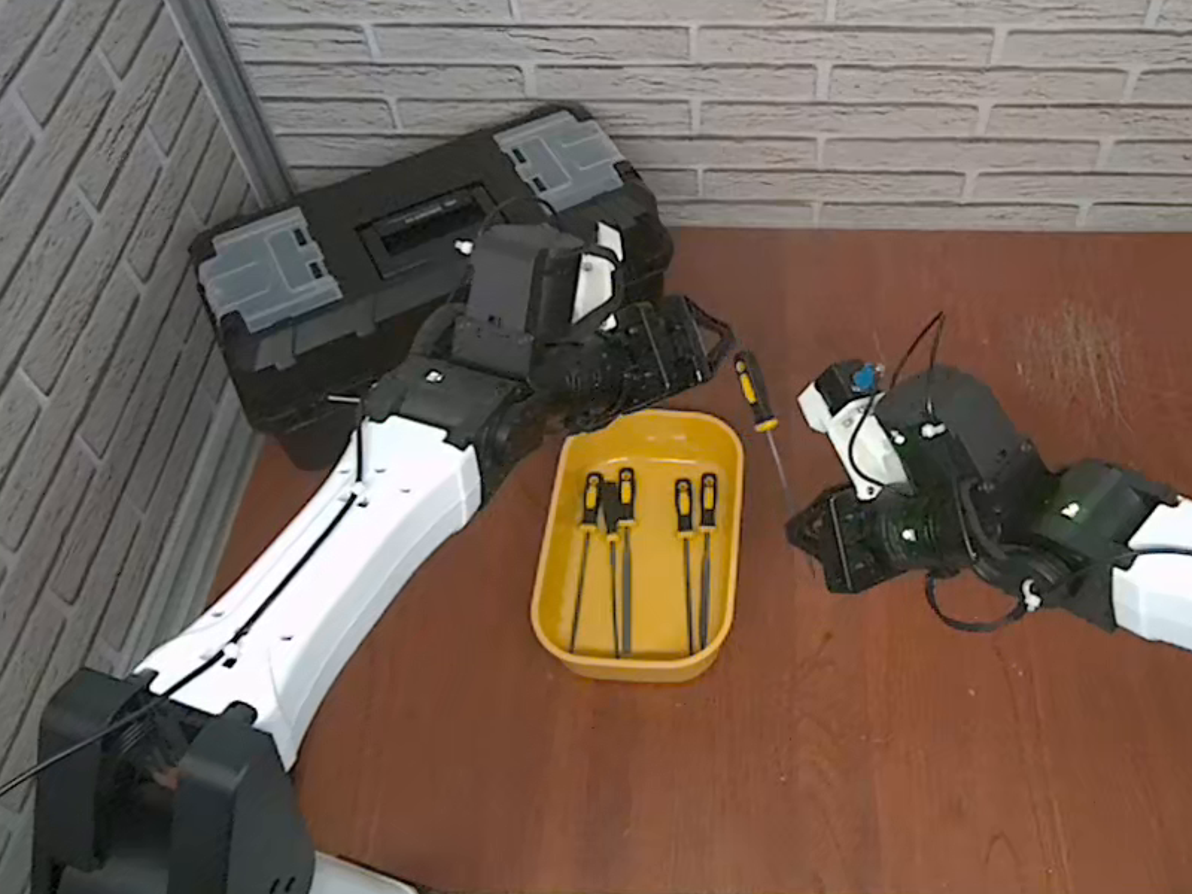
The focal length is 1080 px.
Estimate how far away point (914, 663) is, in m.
0.91
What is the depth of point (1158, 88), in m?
1.11
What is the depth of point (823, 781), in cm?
85.6
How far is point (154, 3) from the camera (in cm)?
99.2
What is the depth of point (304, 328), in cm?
92.3
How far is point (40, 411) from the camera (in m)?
0.83
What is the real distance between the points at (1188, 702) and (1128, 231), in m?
0.57
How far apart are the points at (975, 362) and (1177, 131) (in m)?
0.34
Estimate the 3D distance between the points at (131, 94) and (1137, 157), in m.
1.00
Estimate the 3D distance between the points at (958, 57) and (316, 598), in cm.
84.5
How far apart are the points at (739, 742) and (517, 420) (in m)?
0.41
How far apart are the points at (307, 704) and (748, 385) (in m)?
0.41
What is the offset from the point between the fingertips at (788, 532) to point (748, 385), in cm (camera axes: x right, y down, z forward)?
-3.0, -10.9, 0.9
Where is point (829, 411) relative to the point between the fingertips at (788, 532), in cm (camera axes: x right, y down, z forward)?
2.5, -9.4, -6.6
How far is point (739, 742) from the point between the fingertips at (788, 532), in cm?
20.1
